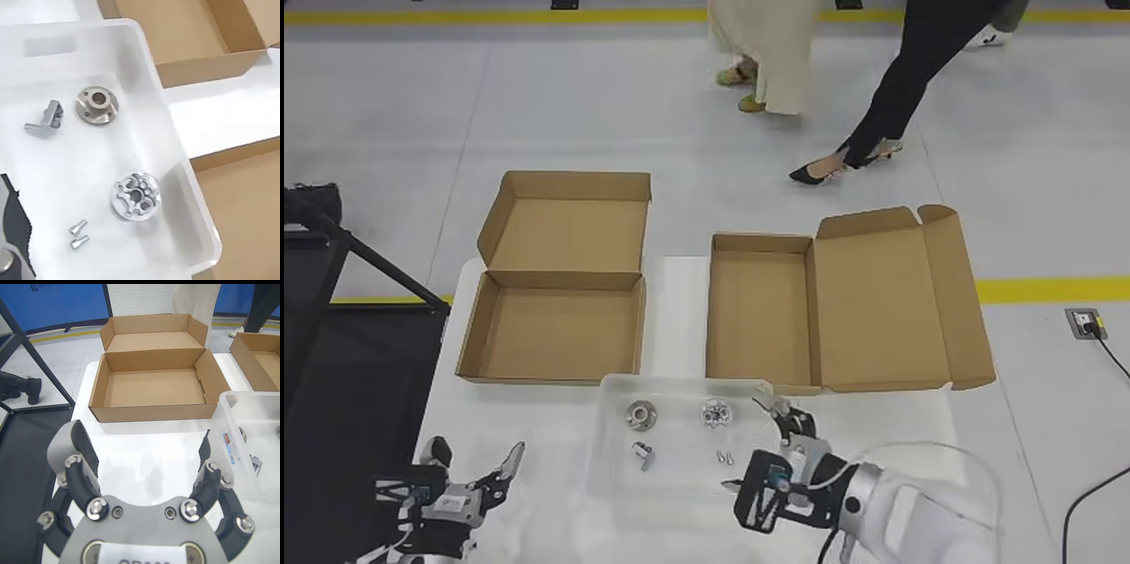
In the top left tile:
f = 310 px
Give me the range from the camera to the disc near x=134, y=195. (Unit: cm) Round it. Approx. 40 centimetres
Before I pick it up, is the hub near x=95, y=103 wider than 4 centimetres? Yep
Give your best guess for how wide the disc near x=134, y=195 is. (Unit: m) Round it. Approx. 0.06 metres
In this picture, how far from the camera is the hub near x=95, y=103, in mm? Approx. 413 millimetres
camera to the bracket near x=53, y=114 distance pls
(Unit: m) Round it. Approx. 0.38 metres
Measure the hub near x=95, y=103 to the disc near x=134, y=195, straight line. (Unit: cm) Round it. Approx. 13 centimetres
